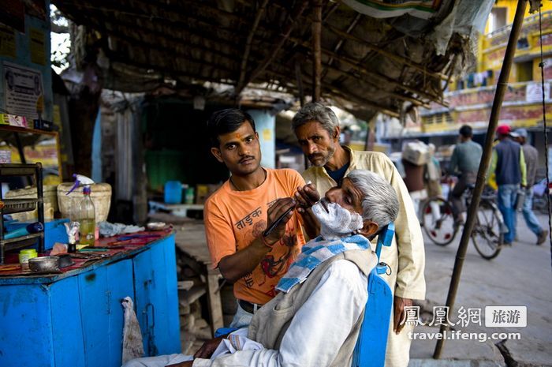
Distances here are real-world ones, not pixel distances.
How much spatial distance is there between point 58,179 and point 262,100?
17.7 feet

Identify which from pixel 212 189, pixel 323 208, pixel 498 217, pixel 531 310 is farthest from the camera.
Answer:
pixel 212 189

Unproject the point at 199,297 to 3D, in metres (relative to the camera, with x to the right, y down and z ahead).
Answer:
(-0.87, 1.30, 4.60)

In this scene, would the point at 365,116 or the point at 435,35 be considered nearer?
the point at 435,35

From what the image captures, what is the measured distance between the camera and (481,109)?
21.0 metres

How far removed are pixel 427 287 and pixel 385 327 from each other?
374 centimetres

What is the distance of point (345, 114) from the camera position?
15.8m

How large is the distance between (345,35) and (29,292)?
3393 millimetres

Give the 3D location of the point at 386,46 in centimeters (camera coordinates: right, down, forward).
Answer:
(113, -141, 413)

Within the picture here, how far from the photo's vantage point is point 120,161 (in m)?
10.2

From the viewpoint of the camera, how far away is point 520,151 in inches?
280

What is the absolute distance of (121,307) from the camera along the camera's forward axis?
2404mm

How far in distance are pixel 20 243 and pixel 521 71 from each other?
2330 cm

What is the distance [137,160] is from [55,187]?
710 centimetres

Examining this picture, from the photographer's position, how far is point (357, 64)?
14.7 ft

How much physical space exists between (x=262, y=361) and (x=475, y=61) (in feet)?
11.7

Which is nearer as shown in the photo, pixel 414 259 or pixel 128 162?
pixel 414 259

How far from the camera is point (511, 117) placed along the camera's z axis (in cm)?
1978

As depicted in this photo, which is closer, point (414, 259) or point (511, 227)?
point (414, 259)

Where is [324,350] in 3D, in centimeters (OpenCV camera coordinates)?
(17, 57, 139)

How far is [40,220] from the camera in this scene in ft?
7.61

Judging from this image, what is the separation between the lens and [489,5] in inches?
111

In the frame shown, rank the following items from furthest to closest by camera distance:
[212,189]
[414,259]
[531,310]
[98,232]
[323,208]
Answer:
[212,189] → [531,310] → [98,232] → [414,259] → [323,208]
